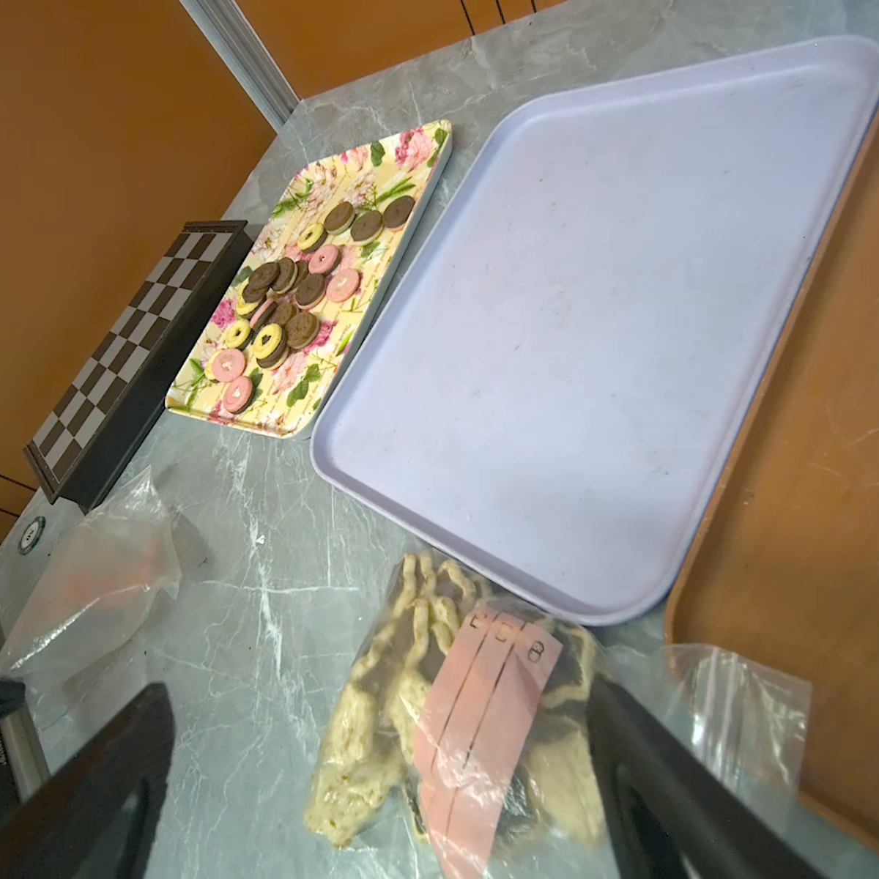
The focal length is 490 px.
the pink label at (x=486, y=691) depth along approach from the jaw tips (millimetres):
59
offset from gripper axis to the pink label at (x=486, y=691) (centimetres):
right by 3.8, down by 7.3
